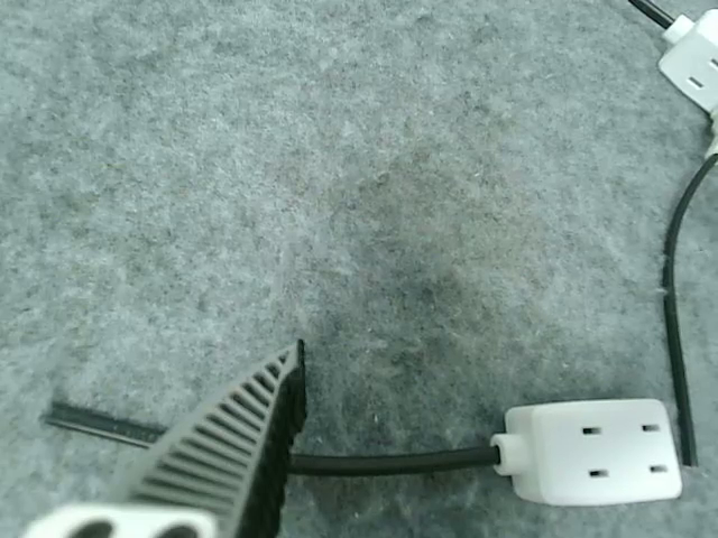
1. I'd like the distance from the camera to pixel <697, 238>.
8.4 inches.
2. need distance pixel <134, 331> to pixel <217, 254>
1.3 inches.
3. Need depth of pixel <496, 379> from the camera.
6.7 inches.
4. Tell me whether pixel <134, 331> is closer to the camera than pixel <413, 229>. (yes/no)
Yes.
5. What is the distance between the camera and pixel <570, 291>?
7.4 inches.
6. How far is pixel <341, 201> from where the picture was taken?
7.0 inches.
